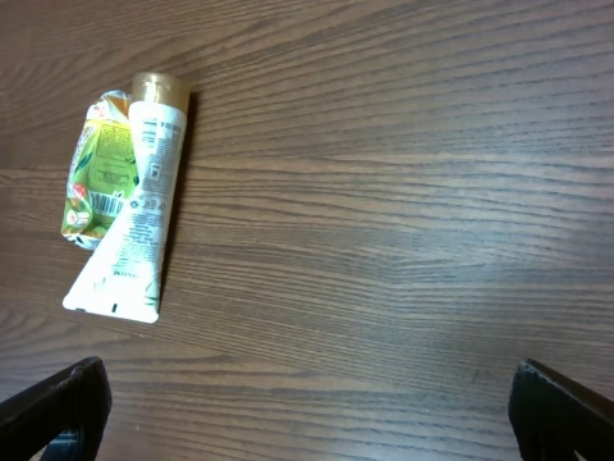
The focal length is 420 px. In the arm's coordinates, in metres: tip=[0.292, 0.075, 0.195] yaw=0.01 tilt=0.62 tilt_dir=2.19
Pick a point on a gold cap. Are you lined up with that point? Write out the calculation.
Gold cap: at (155, 87)
Where the gripper would land if lowered straight down: (422, 299)
Error right in the image ≈ -0.205 m
Error up in the image ≈ 0.166 m
Image right, in the arm's axes = (cos(yaw), sin(yaw)) = (cos(0.01), sin(0.01)) = (1.000, 0.010)
Image up, in the arm's axes = (-sin(yaw), cos(yaw)) = (-0.010, 1.000)
Move = error right · image right + error up · image up = -0.205 · (1.000, 0.010) + 0.166 · (-0.010, 1.000) = (-0.207, 0.164) m
Target = tip + move = (0.292, 0.075) + (-0.207, 0.164) = (0.085, 0.239) m
Length of the move = √((-0.207)² + 0.164²) = 0.264 m
Lined up (within 0.02 m)? 0.264 ≥ 0.02, so no
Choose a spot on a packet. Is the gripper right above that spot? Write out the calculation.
Packet: at (101, 181)
Where the gripper would land if lowered straight down: (422, 299)
Error right in the image ≈ -0.270 m
Error up in the image ≈ 0.095 m
Image right, in the arm's axes = (cos(yaw), sin(yaw)) = (cos(0.01), sin(0.01)) = (1.000, 0.010)
Image up, in the arm's axes = (-sin(yaw), cos(yaw)) = (-0.010, 1.000)
Move = error right · image right + error up · image up = -0.270 · (1.000, 0.010) + 0.095 · (-0.010, 1.000) = (-0.271, 0.092) m
Target = tip + move = (0.292, 0.075) + (-0.271, 0.092) = (0.021, 0.167) m
Length of the move = √((-0.271)² + 0.092²) = 0.286 m
Lined up (within 0.02 m)? 0.286 ≥ 0.02, so no
